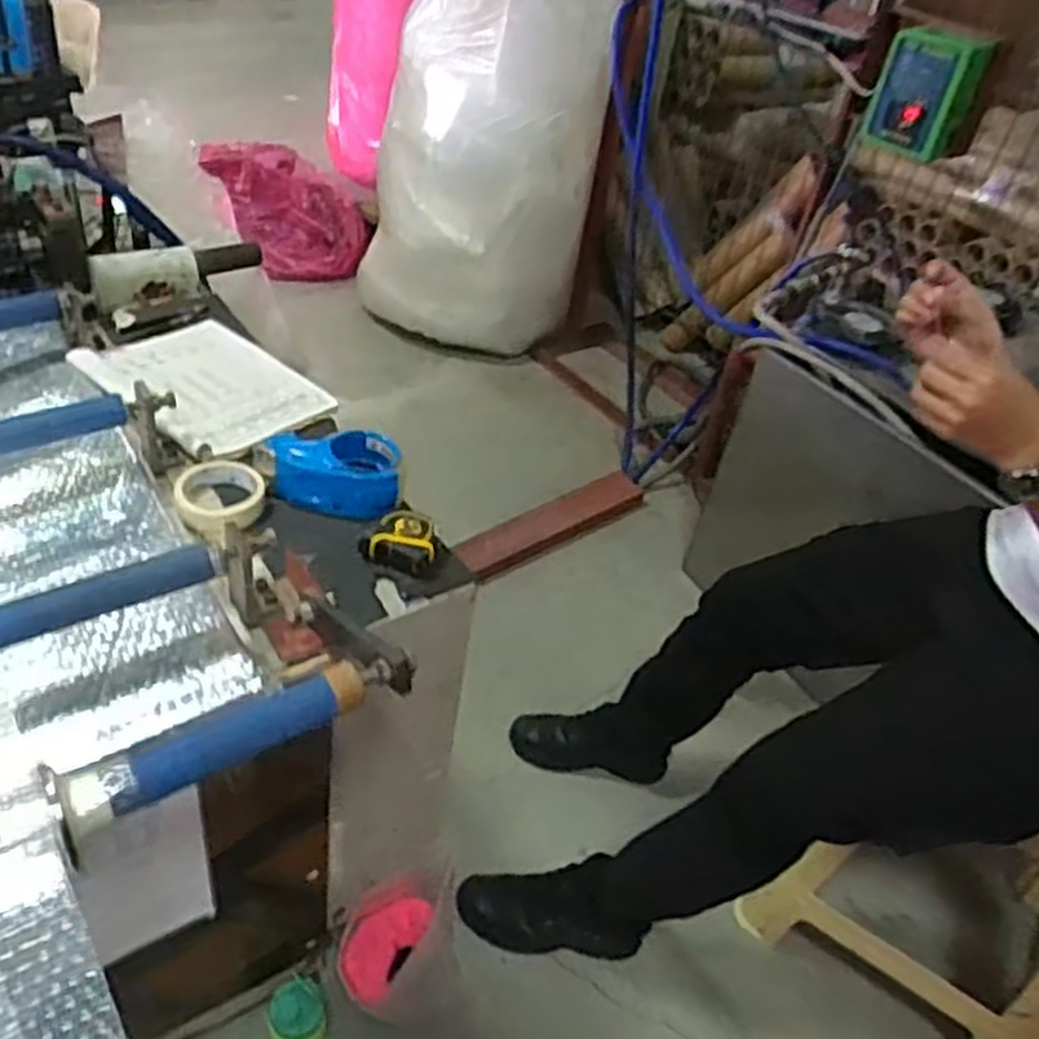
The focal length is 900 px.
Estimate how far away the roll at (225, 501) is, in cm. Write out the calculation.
Edge pixels: (173, 501), (266, 501)
Actual size: about 10.2 cm
Apparent size = 266 - 173 = 93 px
Distance = focal length * actual size / apparent size = 900 * 10.2 / 93 = 98.7 cm
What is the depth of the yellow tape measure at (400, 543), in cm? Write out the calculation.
Edge pixels: (363, 539), (431, 573)
Actual size: about 7.9 cm
Apparent size = sqrt((431 - 363)^2 + (573 - 539)^2) = 76 px
Distance = focal length * actual size / apparent size = 900 * 7.9 / 76 = 93.6 cm
